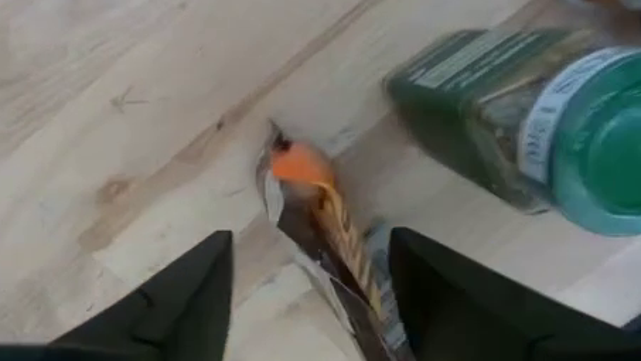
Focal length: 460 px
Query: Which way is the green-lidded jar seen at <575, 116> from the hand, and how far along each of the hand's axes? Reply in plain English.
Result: Head 59 millimeters right, 31 millimeters up and 2 millimeters forward.
